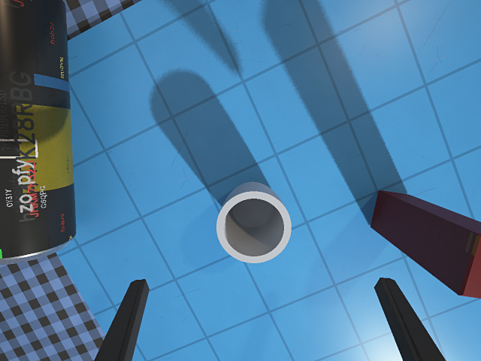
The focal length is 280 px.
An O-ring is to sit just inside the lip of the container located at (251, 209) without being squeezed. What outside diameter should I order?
1.1 inches

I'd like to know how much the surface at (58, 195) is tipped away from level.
79 degrees

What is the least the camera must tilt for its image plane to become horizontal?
10 degrees

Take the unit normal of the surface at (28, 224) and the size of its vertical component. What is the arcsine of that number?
43 degrees

